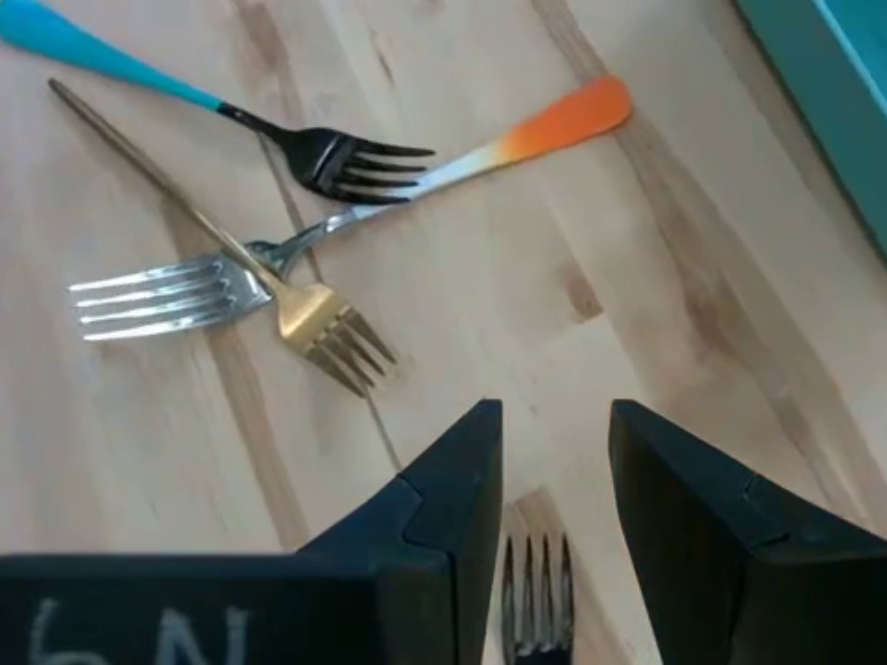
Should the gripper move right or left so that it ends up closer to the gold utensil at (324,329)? left
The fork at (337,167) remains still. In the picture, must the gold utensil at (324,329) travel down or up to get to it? up
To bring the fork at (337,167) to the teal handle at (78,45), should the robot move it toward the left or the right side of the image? left
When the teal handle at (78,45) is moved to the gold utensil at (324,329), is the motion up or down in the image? down
